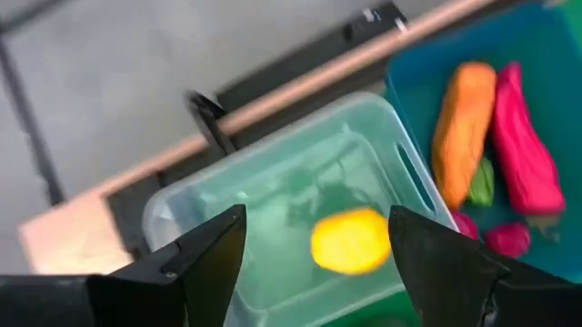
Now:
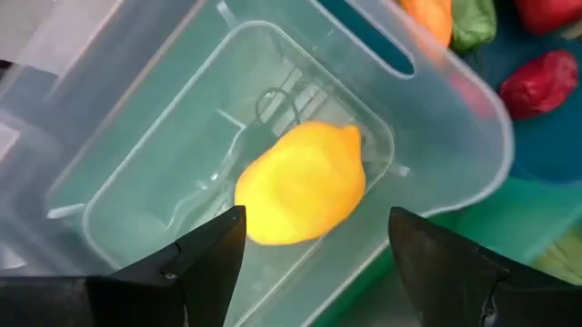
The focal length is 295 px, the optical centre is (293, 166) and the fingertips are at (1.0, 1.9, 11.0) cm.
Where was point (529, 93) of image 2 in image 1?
[500, 243]
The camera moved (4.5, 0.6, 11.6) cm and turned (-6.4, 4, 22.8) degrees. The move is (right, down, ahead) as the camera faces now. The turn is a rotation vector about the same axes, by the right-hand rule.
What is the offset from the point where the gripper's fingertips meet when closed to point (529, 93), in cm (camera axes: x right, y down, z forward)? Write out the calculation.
Same point in image 1: (500, 243)
Lens distortion: small
With the camera's turn undone = (500, 243) rotated by (6.4, -4, -22.8) degrees = (476, 130)
Disparity in x = 476 - 529 = -53 px
Pixels from centre = 476 - 293 = 183 px
Depth = (focal length * move right - pixels from centre * move ahead) / disparity = (295 * 4.5 - 183 * 11.6) / (-53) = (1327.5 - 2122.8) / (-53) = -795.3 / (-53) = 15.0 cm
Right of the camera ≈ 12.2 cm
Down from the camera ≈ -3.8 cm
Offset = (right, down, depth) - fingertips = (12.2, -3.8, 15.0) - (1.0, 1.9, 11.0) = (11.2, -5.7, 4.0) cm
Between the fingers? no
